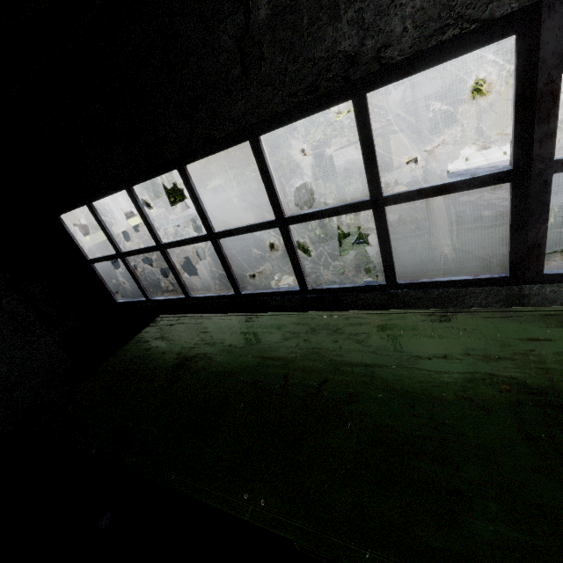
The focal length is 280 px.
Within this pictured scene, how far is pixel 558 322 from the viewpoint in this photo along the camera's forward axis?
2.13 m

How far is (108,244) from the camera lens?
38.1 ft

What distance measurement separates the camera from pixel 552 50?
2.21m

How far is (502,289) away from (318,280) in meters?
6.05

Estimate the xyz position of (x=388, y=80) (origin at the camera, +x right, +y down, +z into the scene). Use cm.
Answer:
(102, -192, 269)

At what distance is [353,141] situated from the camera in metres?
7.03

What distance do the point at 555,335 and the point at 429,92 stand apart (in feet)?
73.8

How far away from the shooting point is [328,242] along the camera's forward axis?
42.6 ft

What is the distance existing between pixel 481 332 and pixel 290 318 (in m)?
1.84

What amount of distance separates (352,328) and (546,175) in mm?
2281

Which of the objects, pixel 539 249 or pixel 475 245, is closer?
pixel 539 249

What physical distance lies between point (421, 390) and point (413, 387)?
0.06 m

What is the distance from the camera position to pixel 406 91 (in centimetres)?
1984

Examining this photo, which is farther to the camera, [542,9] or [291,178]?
[291,178]

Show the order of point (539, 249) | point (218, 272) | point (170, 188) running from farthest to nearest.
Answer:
point (170, 188) → point (218, 272) → point (539, 249)

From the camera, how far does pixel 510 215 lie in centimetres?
289

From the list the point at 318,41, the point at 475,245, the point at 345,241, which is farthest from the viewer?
the point at 345,241

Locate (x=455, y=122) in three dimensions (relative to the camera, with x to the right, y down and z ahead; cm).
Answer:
(1806, -1651, 2927)

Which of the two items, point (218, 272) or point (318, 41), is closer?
point (318, 41)

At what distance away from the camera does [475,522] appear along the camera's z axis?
1.34m

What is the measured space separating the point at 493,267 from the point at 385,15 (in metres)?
7.69

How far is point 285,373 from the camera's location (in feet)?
8.50

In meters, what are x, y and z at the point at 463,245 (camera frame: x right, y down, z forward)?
(6.07, -1.19, 9.41)
